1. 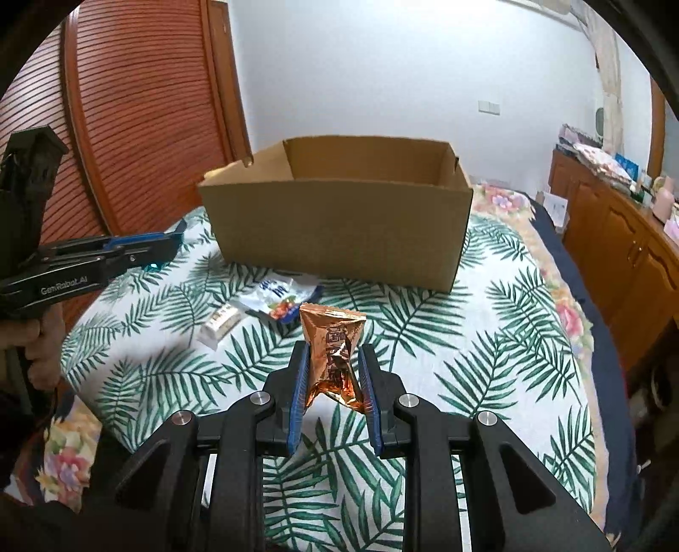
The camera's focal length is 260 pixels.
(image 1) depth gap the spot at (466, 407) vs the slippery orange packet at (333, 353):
58mm
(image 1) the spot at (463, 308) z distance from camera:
256mm
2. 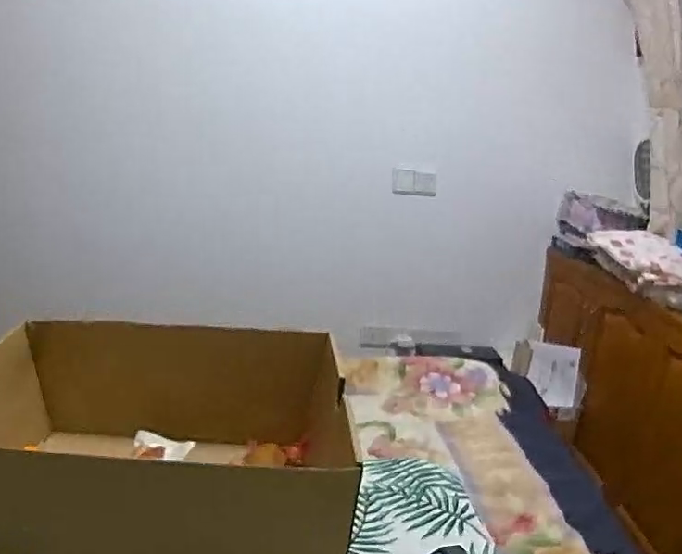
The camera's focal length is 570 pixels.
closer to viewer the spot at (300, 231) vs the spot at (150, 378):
the spot at (150, 378)
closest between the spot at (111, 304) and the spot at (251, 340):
the spot at (251, 340)
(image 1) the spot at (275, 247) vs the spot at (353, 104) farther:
the spot at (353, 104)
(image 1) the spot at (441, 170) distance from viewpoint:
385mm
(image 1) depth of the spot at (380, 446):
64mm
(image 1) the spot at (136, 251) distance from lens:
143mm
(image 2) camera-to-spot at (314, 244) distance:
2171mm
